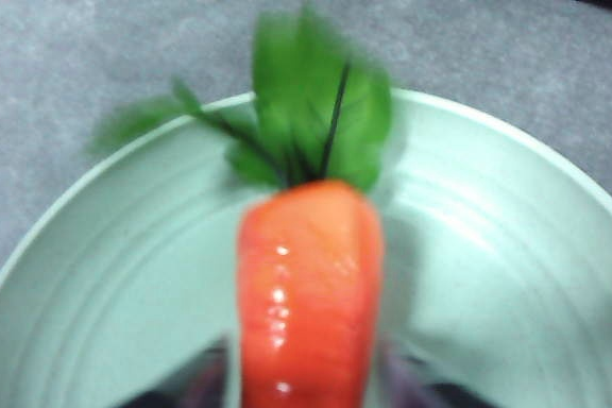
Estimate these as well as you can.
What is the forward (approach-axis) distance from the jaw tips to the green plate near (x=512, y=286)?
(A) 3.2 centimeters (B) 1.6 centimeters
(B) 1.6 centimeters
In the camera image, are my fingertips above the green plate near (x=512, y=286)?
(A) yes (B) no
(B) no
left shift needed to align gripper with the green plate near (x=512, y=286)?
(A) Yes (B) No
(B) No
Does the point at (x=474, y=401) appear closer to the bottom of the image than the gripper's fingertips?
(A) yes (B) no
(A) yes
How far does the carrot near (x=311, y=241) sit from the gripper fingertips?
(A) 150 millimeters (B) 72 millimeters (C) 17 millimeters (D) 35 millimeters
(D) 35 millimeters
